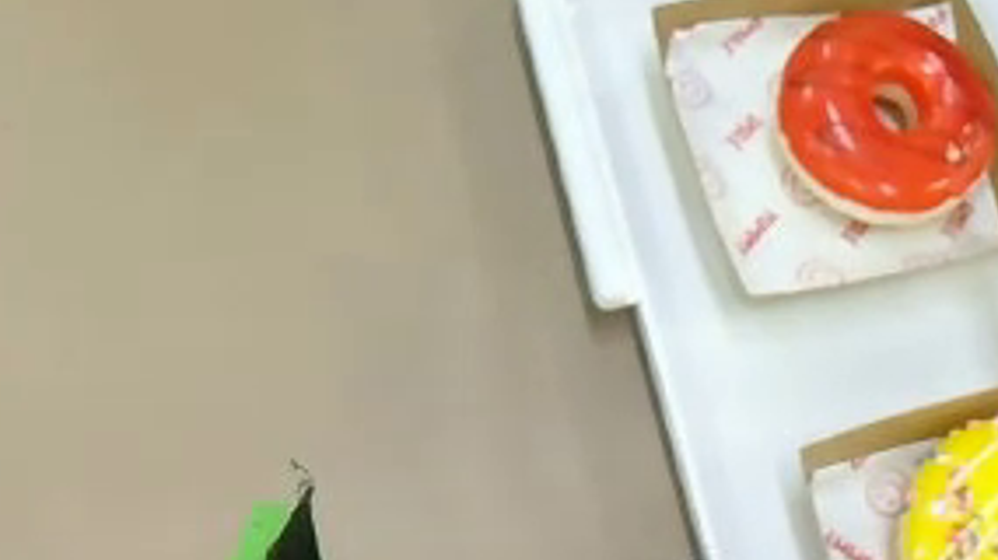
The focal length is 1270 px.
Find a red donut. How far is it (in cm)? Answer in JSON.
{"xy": [891, 131], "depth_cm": 49.5}
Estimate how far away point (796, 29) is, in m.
0.534
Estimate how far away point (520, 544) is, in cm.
42.9
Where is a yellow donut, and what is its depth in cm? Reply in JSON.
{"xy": [989, 467], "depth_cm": 43.1}
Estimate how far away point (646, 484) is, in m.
0.446
